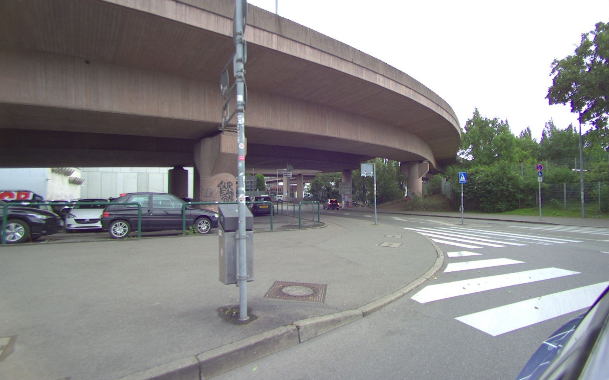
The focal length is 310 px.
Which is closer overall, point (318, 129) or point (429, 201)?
point (318, 129)

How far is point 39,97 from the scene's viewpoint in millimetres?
11649

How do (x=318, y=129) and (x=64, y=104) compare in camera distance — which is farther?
(x=318, y=129)

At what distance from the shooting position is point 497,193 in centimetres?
2939

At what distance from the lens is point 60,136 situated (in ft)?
68.2

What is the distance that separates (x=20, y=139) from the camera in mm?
19699

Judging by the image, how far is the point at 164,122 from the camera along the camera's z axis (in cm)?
1505

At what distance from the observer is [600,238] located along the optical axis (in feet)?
36.7

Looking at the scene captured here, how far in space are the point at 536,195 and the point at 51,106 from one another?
34461 mm

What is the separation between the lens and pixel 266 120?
691 inches

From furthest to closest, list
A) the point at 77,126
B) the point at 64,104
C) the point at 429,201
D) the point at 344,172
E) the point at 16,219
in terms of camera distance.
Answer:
the point at 344,172, the point at 429,201, the point at 77,126, the point at 64,104, the point at 16,219

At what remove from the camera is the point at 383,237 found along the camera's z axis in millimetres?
9655

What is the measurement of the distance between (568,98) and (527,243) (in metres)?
16.6

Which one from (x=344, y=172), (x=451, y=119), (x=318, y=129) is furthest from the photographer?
(x=344, y=172)

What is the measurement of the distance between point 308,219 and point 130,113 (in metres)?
10.1

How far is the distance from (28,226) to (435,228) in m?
14.6

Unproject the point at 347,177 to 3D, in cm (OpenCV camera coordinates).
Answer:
(907, -168, 6119)

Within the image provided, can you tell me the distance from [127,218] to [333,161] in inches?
1347

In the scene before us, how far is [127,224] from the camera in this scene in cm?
939

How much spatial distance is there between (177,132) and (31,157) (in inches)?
570

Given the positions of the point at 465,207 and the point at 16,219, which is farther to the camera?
the point at 465,207

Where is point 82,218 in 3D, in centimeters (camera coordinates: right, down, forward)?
(-916, 129, 1323)

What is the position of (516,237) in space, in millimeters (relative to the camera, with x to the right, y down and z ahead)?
(7707, 1743, 11214)
